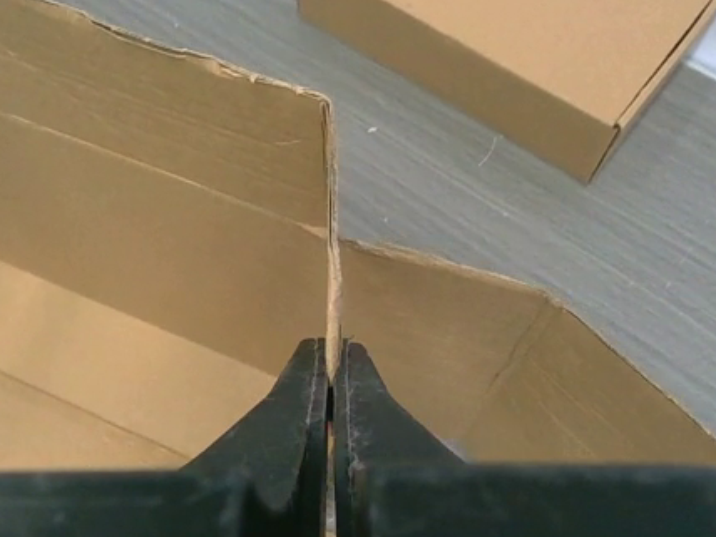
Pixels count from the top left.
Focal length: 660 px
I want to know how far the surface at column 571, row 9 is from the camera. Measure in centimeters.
45.2 cm

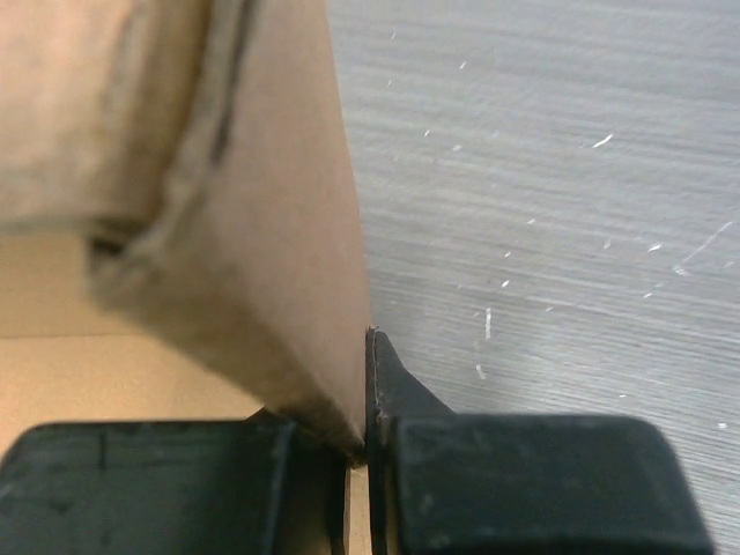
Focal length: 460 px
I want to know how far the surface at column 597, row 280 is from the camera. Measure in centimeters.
24.8 cm

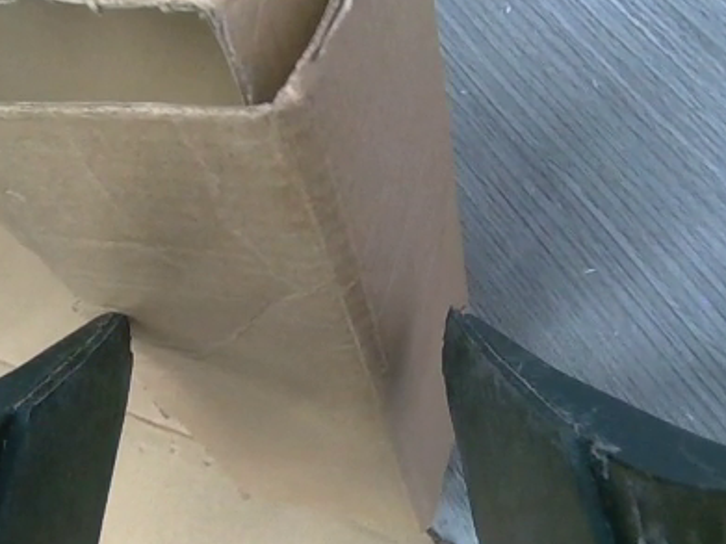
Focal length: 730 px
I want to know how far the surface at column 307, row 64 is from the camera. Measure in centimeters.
8.3 cm

